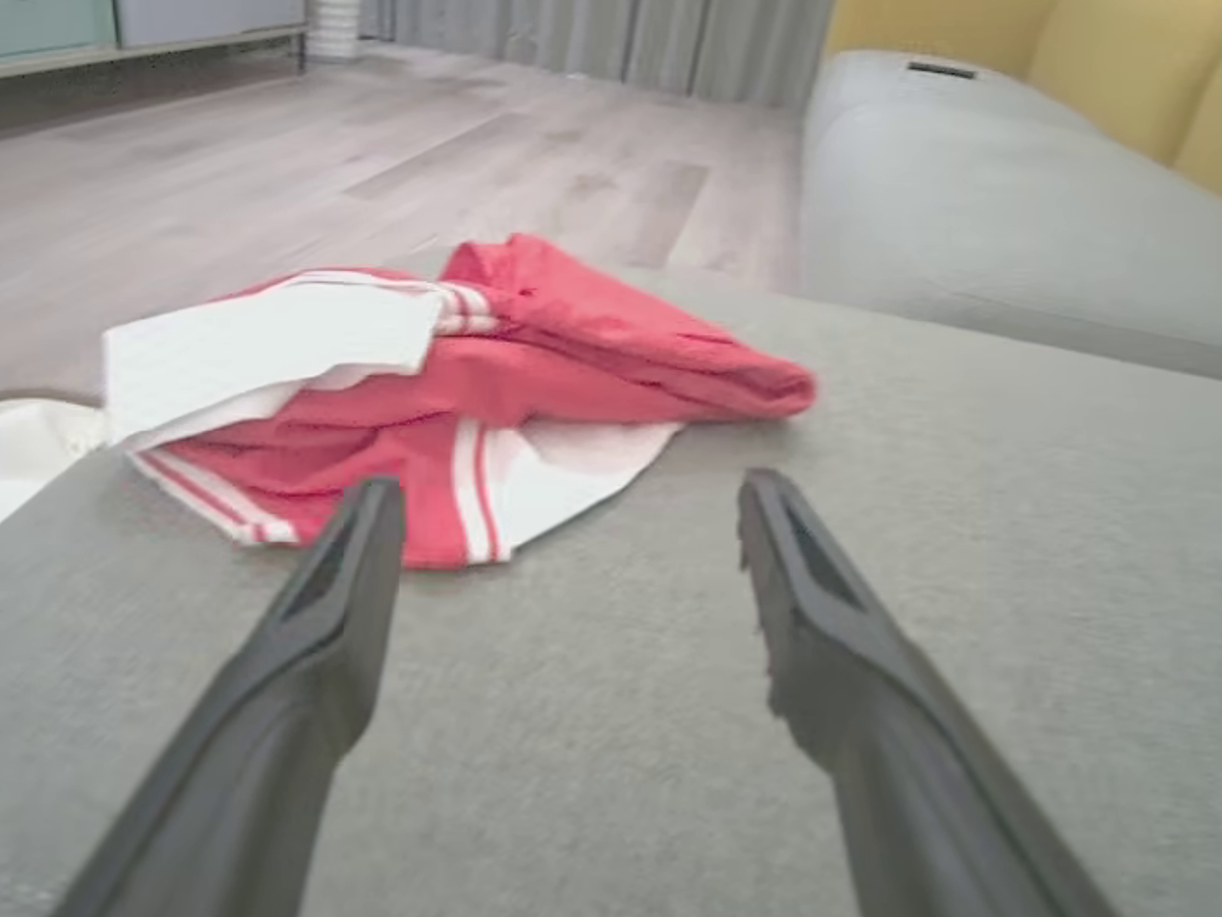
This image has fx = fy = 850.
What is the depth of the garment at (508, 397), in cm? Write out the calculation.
True span ≈ 24.3 cm
Edge pixels: (136, 463), (760, 353)
Span in the image = √((760 - 136)² + (463 - 353)²) = 634 px
Depth = focal length · true span / span in the image = 850 · 24.3 / 634 = 32.6 cm
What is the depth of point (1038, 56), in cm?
254.7
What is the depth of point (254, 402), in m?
0.286
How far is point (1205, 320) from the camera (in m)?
0.702
